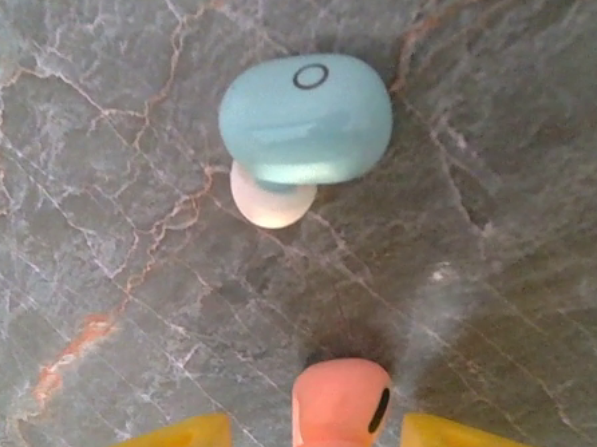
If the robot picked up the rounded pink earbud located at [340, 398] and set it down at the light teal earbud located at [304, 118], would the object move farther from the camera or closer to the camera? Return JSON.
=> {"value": "closer"}
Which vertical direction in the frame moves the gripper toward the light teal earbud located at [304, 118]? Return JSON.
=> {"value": "up"}
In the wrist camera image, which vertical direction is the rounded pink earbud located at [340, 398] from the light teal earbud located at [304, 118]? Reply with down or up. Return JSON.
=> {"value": "down"}
